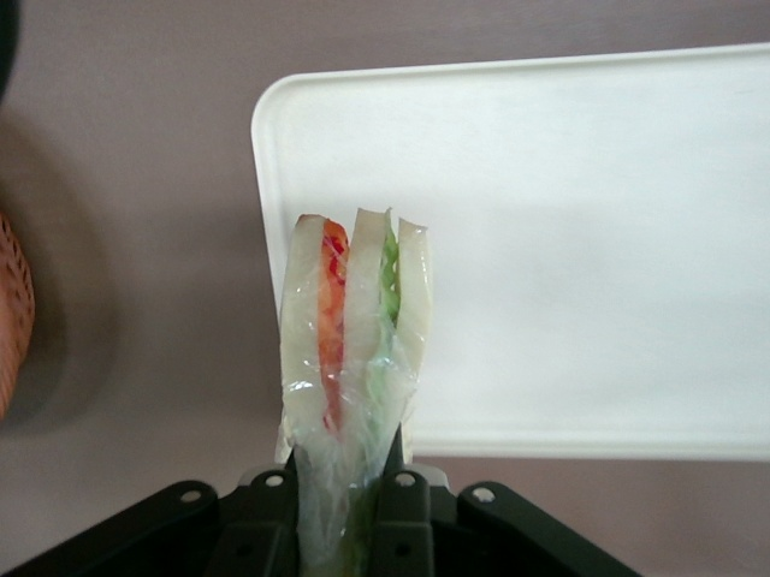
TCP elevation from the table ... 17cm
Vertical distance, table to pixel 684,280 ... 0cm
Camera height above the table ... 30cm
